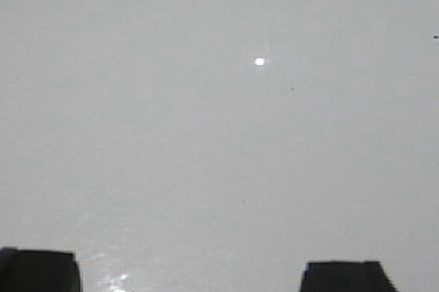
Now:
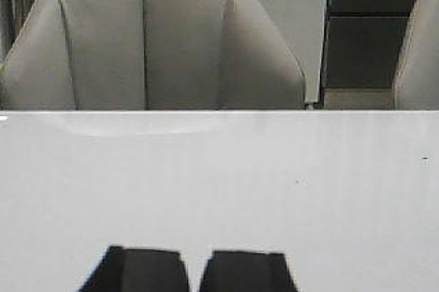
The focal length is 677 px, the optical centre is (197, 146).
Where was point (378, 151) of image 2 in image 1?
[384, 26]
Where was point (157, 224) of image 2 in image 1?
[141, 169]
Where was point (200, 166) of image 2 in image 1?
[185, 64]
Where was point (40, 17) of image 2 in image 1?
out of view
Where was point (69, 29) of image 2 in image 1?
out of view
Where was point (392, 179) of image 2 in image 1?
[397, 76]
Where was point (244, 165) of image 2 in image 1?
[234, 59]
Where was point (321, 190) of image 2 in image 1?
[319, 100]
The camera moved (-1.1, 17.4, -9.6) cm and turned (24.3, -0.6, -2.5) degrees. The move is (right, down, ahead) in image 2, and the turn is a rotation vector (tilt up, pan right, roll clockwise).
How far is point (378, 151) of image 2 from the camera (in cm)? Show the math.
In image 1: (384, 26)
Lens distortion: small
With the camera's turn undone = (384, 26) rotated by (-24.3, 0.6, 2.5) degrees = (394, 327)
Disparity in y = 327 - 151 = 176 px
Pixels from centre = 327 - 146 = 181 px
Depth = (focal length * move down - pixels from centre * move ahead) / disparity = (677 * 17.4 - 181 * (-9.6)) / 176 = (11779.8 - (-1737.6)) / 176 = 13517.4 / 176 = 76.8 cm
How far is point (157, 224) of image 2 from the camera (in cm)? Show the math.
In image 1: (141, 169)
Lens distortion: small
With the camera's turn undone = (141, 169) rotated by (-24.3, 0.6, 2.5) degrees = (134, 477)
Disparity in y = 477 - 224 = 253 px
Pixels from centre = 477 - 146 = 331 px
Depth = (focal length * move down - pixels from centre * move ahead) / disparity = (677 * 17.4 - 331 * (-9.6)) / 253 = (11779.8 - (-3177.6)) / 253 = 14957.4 / 253 = 59.1 cm
